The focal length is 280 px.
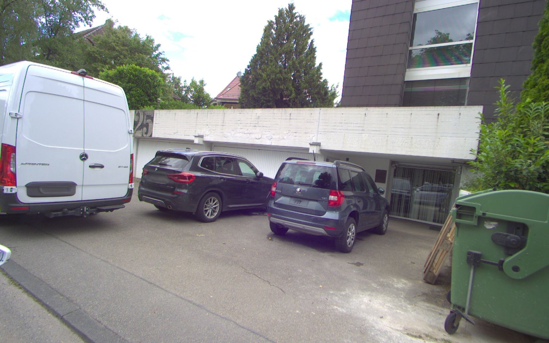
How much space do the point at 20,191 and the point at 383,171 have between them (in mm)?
9930

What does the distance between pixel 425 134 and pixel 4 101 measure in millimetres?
8827

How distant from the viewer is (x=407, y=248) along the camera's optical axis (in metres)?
6.18

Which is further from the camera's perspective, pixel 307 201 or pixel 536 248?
pixel 307 201

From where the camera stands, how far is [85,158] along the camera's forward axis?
4634mm

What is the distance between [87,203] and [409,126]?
7.85 metres

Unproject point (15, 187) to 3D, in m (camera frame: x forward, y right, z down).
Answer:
(4.01, -3.70, 0.12)

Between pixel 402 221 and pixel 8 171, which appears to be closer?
pixel 8 171

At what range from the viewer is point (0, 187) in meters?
3.98

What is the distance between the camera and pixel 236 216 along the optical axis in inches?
312

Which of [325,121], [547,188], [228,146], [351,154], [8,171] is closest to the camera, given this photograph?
[547,188]

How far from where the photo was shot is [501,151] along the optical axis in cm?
381

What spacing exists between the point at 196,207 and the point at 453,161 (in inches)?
268

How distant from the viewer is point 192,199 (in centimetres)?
613

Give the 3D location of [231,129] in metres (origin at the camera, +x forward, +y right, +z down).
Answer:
(11.25, -1.76, -1.92)

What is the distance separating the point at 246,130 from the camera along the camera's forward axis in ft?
35.7

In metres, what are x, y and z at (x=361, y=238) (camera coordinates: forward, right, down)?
(6.69, 2.03, 1.36)

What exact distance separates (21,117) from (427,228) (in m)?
9.96

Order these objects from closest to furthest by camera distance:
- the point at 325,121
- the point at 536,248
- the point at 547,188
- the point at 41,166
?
the point at 536,248, the point at 547,188, the point at 41,166, the point at 325,121

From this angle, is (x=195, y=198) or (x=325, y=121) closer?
(x=195, y=198)

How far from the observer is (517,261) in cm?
243

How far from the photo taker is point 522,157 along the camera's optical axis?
3815mm

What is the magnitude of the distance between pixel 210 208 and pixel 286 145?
4.27m
